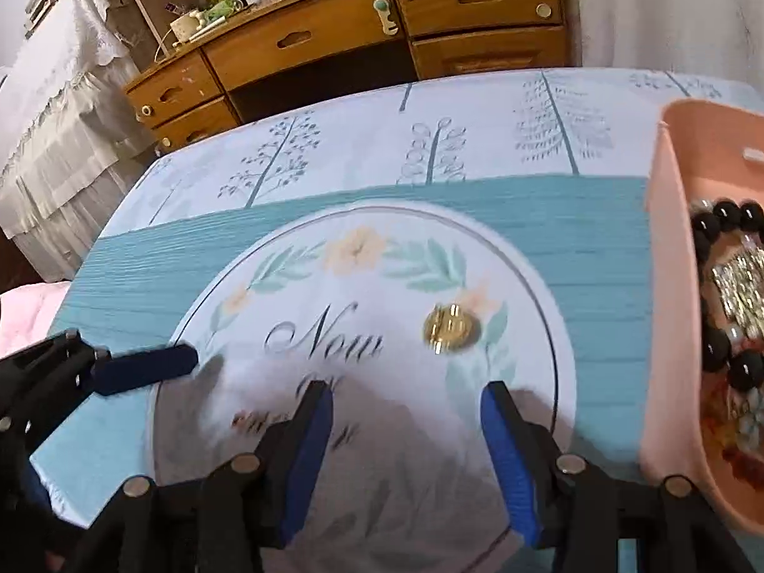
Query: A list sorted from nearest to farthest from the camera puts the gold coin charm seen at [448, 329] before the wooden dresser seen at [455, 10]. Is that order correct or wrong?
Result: Correct
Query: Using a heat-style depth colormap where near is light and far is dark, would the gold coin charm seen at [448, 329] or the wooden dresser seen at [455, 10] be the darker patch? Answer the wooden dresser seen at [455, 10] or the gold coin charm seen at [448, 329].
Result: The wooden dresser
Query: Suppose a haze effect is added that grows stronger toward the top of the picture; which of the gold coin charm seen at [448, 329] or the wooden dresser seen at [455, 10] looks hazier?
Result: The wooden dresser
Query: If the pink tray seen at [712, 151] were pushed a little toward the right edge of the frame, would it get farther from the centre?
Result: Yes
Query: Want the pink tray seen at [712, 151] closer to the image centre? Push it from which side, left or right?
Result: Right
